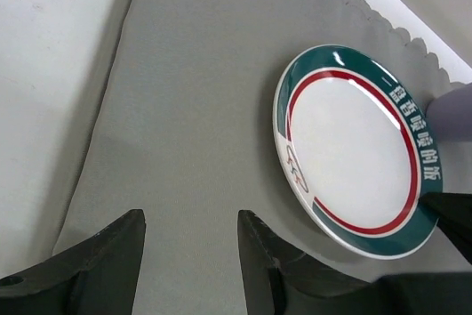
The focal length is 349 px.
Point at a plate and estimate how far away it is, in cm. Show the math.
Location: (359, 149)
Edge pixels: (312, 47), (402, 256)
Apparent size = sqrt((402 - 312)**2 + (256 - 47)**2) = 228 px
Real size ~ 20.2 cm
Distance = focal length * real size / apparent size = 349 * 20.2 / 228 = 30.9 cm
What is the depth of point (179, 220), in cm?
23.4
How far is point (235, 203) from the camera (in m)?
0.258
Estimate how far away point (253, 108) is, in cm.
28.4
